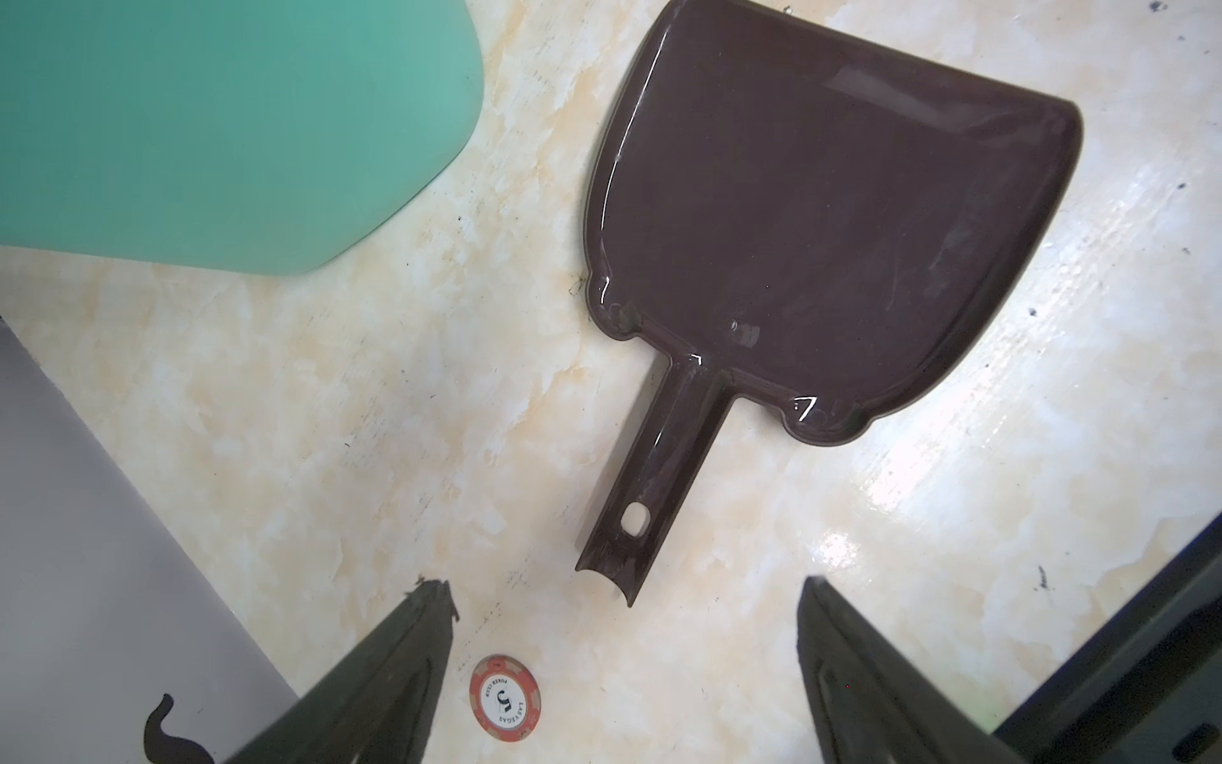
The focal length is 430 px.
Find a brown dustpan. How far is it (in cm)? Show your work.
Location: (826, 218)
Endpoints: (586, 269), (939, 381)
Size in the image = sqrt((939 - 586)^2 + (381 - 269)^2) = 370 px
Actual size: about 14.7 cm
Distance = focal length * actual size / size in the image = 430 * 14.7 / 370 = 17.1 cm
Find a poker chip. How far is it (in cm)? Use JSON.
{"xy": [506, 698], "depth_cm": 22.2}
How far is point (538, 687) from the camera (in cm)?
21.8
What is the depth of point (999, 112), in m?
0.161
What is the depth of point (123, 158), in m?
0.132
